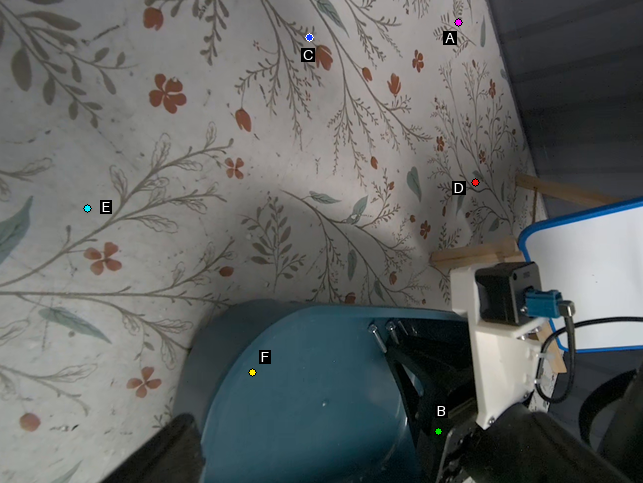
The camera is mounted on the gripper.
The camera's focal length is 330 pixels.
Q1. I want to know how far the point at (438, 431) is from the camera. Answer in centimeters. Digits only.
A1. 19.3

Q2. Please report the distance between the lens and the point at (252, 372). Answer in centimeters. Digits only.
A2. 21.6

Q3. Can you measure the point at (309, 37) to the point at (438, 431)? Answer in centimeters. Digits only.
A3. 24.5

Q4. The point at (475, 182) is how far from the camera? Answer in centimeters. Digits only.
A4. 37.1

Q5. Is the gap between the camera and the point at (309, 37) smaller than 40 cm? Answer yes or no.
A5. Yes

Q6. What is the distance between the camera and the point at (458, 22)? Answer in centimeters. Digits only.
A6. 32.1

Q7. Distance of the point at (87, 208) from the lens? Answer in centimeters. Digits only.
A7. 16.0

